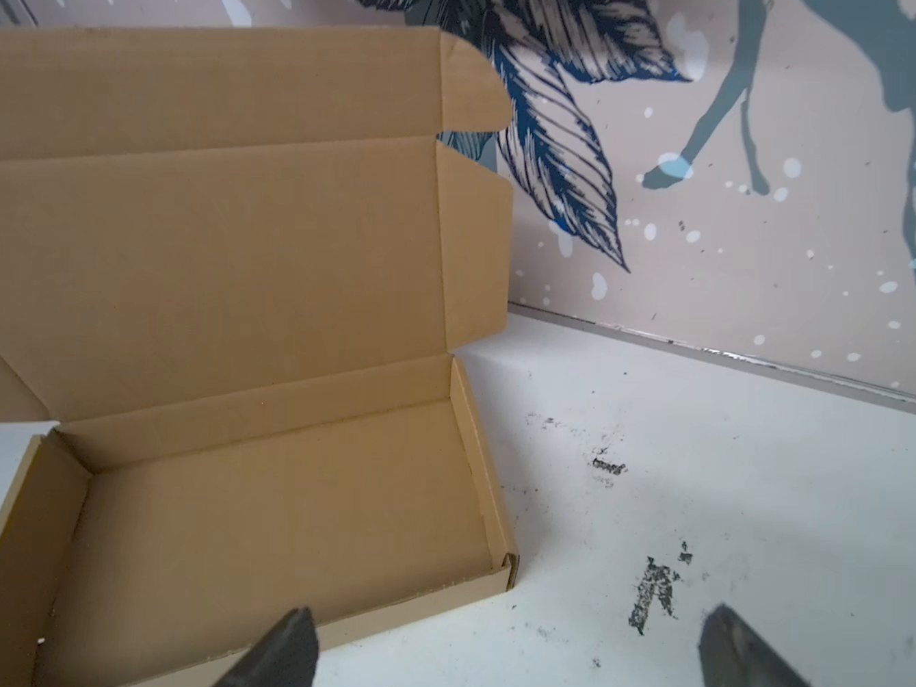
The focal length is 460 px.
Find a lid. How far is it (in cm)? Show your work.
Location: (297, 245)
Endpoints: (184, 29), (184, 400)
Apparent size = 400 - 29 = 371 px
Physical size ~ 21.3 cm
Distance = focal length * physical size / apparent size = 460 * 21.3 / 371 = 26.4 cm
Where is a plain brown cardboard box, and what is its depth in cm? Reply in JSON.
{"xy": [182, 245], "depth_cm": 25.4}
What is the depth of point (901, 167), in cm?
33.0
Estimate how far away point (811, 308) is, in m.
0.415
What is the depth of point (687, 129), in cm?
37.3
